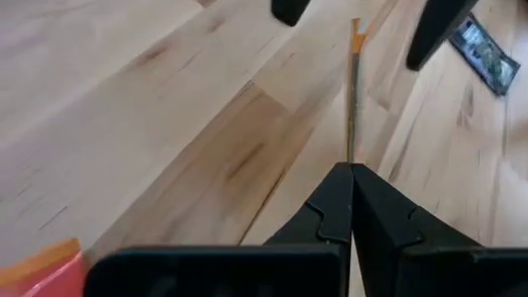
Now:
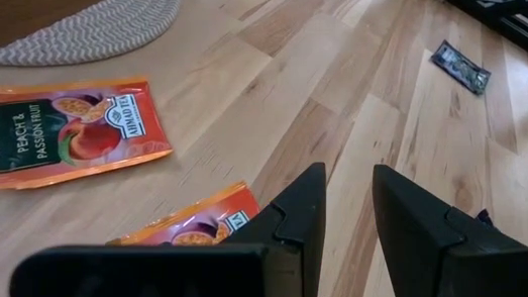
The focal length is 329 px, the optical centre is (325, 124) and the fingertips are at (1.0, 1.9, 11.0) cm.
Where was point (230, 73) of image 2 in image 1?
[119, 25]
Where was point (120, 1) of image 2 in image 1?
out of view
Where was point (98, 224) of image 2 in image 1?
out of view
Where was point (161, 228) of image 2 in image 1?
out of view
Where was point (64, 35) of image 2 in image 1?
out of view
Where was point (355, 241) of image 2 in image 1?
out of view
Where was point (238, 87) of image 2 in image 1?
[129, 50]
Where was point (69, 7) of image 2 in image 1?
out of view
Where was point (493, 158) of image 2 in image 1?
[502, 190]
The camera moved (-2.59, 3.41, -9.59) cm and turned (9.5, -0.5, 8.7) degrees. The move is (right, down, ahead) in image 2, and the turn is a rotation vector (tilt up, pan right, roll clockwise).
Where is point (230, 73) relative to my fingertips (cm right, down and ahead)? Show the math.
Same point in image 1: (119, 25)
Lens distortion: small
Without the rotation = (119, 25) rotated by (-9.5, 0.5, -8.7) degrees = (120, 113)
Disparity in x = 120 − 230 = -110 px
Pixels from centre = 120 − 325 = -205 px
Depth = (focal length × move right − pixels from centre × move ahead) ÷ disparity = (329 × (-2.59) − (-205) × (-9.59)) ÷ (-110) = (-852.11 − 1965.95) ÷ (-110) = -2818.06 ÷ (-110) = 25.6 cm
Right of the camera = (x − centre x) × depth ÷ focal length = (230 − 325) × 25.6 ÷ 329 = -7.4 cm
Down from the camera = (y − centre y) × depth ÷ focal length = (73 − 124) × 25.6 ÷ 329 = -4.0 cm
From the fingertips = (right, down, depth) − fingertips = (-7.4, -4.0, 25.6) − (1.0, 1.9, 11.0) = (-8.4, -5.9, 14.6) cm
Between the fingers? no
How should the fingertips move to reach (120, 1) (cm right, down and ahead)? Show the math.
Same point in image 1: out of view, so can't triangulate
Depth by eye ≈ 24.4 cm
Right of the camera ≈ -15.4 cm
Down from the camera ≈ -9.3 cm
From the fingertips = (right, down, depth) − fingertips = (-15.4, -9.3, 24.4) − (1.0, 1.9, 11.0) = (-16.4, -11.2, 13.4) cm
Between the fingers? no
